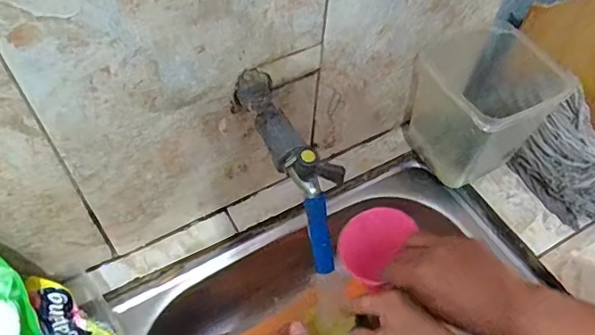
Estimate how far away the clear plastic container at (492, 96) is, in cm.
60.8
